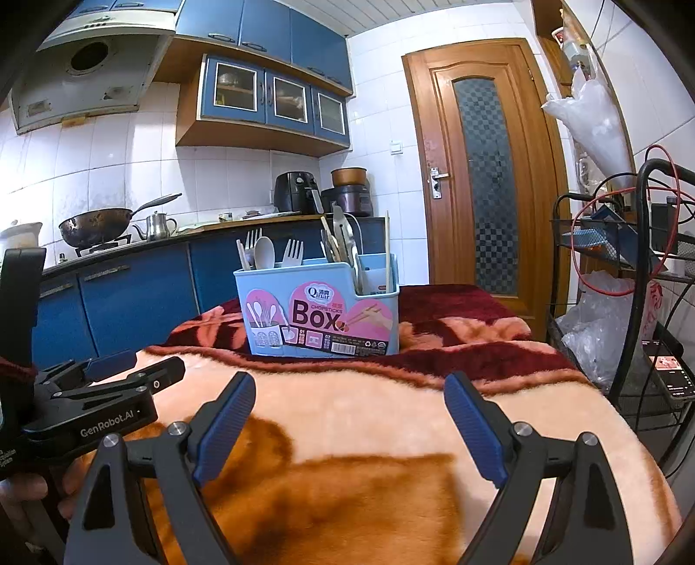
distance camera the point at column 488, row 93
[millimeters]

990 mm.

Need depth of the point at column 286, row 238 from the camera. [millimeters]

1039 mm.

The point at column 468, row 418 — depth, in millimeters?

84 mm.

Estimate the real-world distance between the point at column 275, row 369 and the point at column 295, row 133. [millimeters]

1424 mm.

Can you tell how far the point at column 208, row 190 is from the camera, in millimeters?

1188 mm.

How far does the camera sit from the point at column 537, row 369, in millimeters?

207 mm.

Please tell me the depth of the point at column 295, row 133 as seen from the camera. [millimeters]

1252 mm.

